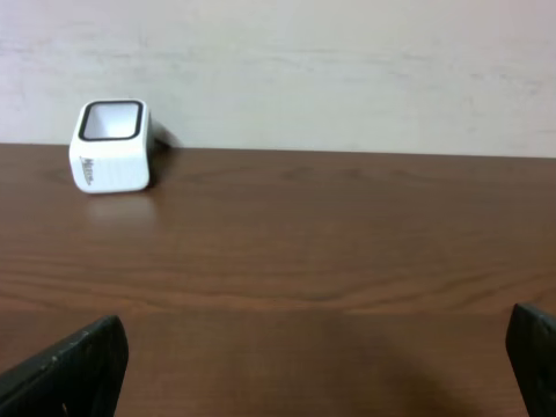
Question: Please give distance of point (338, 20) from point (154, 209). Use cm.
Answer: 35.2

Question: Camera-wise, point (90, 309) or point (338, 20), which is closer?
Answer: point (90, 309)

Question: Need depth of point (154, 209) from the camera. Use cm.
Answer: 46.3

Question: Which is the more distant of point (153, 227) and point (4, 304)?
Answer: point (153, 227)

Question: I'd like the distance from the camera to point (415, 151). Use cm.
Answer: 59.9

Question: Need depth of point (519, 226) from the camera. Use cm.
Answer: 42.0

Question: Point (415, 151) from point (4, 304), distance in cm?
Answer: 55.4

Question: Not the pixel distance, the real one: how far is point (519, 226) from point (153, 227) in cm?
Answer: 42.2

